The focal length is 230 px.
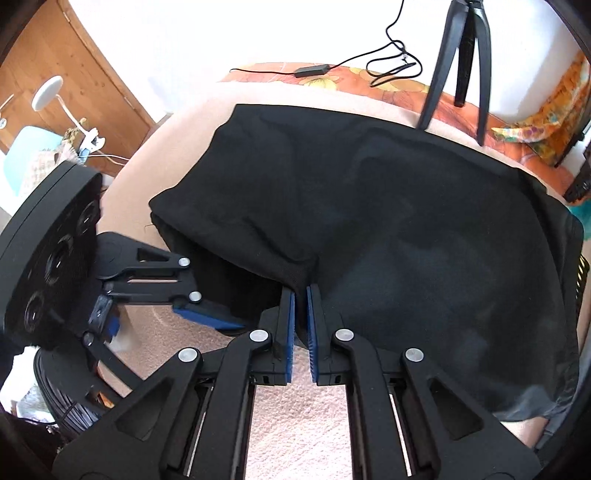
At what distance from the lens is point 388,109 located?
0.238m

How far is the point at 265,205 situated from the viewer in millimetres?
196

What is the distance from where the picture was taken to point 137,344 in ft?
0.614

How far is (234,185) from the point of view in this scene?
0.221 meters

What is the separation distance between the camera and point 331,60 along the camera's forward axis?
30.1 centimetres

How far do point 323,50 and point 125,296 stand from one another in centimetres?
41.3

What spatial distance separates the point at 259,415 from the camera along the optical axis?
13.9 cm

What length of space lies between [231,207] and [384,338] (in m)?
0.168

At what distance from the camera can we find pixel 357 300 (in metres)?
0.147

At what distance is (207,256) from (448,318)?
0.650ft

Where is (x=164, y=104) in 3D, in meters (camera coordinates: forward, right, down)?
(1.125, -0.851, -0.851)

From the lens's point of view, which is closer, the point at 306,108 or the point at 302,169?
the point at 302,169

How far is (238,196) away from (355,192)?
0.354ft

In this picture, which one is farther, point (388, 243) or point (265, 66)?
point (265, 66)

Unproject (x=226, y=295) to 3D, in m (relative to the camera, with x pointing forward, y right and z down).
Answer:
(0.173, -0.055, 0.048)

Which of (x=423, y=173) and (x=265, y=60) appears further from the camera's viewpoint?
(x=265, y=60)

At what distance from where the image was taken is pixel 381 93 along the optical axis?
26.0 cm
